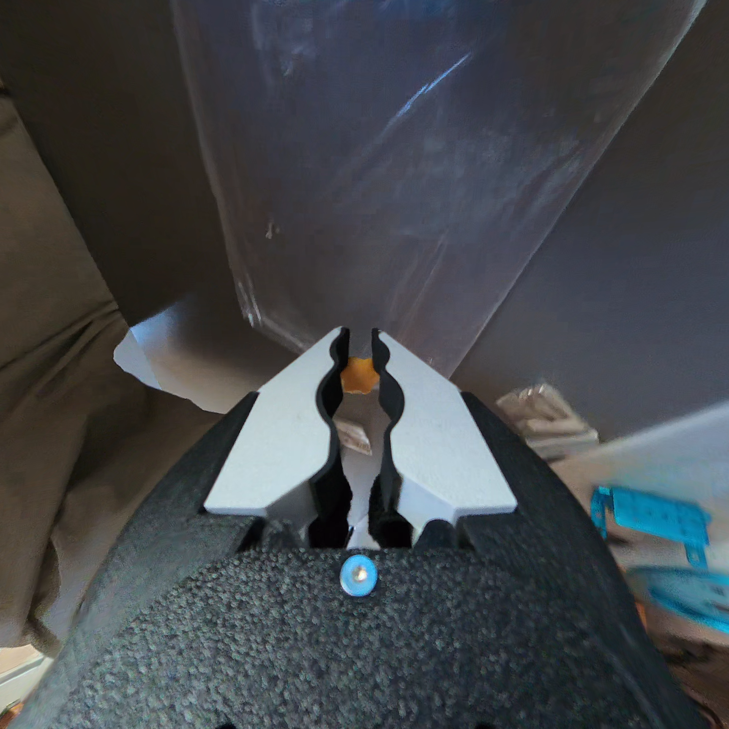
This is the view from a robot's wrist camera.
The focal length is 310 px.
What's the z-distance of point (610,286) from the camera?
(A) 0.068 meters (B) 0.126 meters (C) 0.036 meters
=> (B)
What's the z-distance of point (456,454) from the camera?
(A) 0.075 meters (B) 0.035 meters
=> (A)
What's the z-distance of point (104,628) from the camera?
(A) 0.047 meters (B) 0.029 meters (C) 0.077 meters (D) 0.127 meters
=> (A)
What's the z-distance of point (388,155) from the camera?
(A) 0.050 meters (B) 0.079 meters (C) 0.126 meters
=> (C)
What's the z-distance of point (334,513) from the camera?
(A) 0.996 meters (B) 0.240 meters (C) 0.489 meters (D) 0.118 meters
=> (C)
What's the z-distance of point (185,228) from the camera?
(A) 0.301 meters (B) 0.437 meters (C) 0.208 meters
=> (C)
